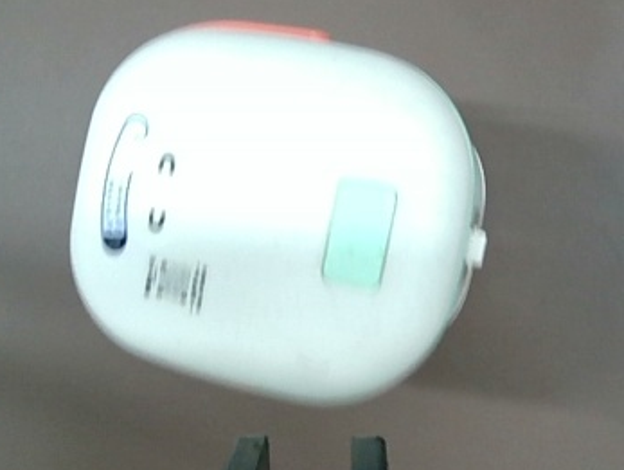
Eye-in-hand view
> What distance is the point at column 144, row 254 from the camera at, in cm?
It's 31.9 centimeters away.
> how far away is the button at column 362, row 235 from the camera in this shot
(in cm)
Roughly 29.4 centimeters.
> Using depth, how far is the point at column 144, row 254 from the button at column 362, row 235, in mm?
Close to 100 millimeters.
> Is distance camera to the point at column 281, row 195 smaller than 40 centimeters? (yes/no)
yes
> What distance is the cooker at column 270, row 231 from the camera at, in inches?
It's 11.9 inches away.
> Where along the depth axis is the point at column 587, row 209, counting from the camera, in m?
The point at column 587, row 209 sits about 0.426 meters away.
